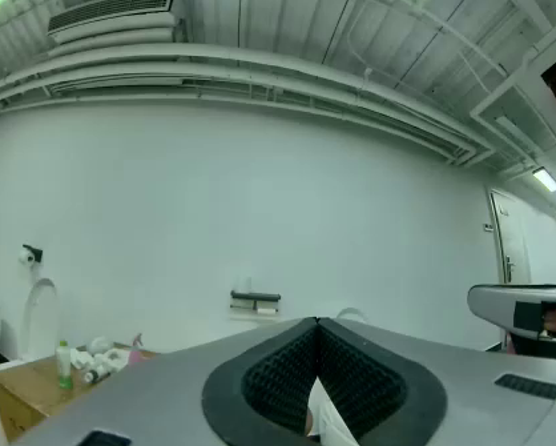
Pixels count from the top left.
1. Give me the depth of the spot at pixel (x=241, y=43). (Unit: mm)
1422mm
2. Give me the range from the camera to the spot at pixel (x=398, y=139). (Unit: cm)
187.7cm
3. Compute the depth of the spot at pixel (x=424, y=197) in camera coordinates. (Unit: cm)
171.3cm
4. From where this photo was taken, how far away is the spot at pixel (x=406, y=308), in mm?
1385mm
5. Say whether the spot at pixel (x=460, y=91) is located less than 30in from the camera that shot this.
no
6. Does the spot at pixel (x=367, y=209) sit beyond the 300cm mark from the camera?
no
